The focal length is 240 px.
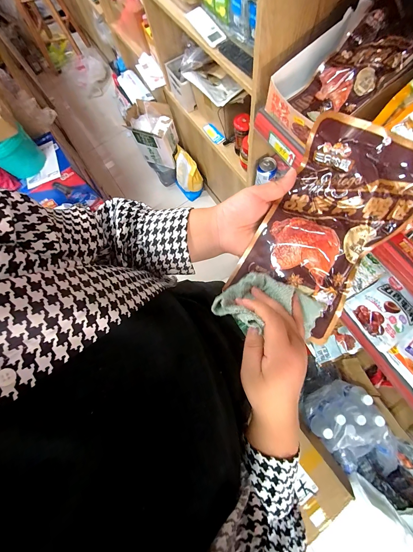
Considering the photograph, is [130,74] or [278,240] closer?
[278,240]

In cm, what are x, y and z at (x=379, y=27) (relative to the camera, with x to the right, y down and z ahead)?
(32.5, -46.7, 42.5)

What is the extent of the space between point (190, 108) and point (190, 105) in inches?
0.47

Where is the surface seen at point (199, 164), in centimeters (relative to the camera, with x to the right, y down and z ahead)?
(-3.6, -66.1, 141.1)

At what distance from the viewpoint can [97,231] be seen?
0.287m

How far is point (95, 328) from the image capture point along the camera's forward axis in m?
0.193

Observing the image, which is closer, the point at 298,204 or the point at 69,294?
the point at 69,294

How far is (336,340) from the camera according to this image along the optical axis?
37.36 inches

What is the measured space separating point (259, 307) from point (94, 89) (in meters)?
2.396

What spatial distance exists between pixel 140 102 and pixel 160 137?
206 millimetres

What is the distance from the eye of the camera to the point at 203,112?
976 millimetres

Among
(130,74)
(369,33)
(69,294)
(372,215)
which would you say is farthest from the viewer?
(130,74)

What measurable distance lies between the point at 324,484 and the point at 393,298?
62.3 cm

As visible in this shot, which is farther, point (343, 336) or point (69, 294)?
point (343, 336)

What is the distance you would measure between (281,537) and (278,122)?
678 mm

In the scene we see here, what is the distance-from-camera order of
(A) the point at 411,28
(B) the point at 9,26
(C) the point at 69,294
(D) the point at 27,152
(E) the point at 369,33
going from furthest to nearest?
(B) the point at 9,26 → (D) the point at 27,152 → (E) the point at 369,33 → (A) the point at 411,28 → (C) the point at 69,294

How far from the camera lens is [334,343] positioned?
0.938 m

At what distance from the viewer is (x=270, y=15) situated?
42.4cm

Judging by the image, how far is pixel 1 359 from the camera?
0.154 metres

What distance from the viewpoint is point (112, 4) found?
1101 millimetres

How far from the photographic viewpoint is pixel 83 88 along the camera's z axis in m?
1.931

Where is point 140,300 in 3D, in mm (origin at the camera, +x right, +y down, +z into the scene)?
(-62, 22, 233)

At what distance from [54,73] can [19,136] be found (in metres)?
1.657
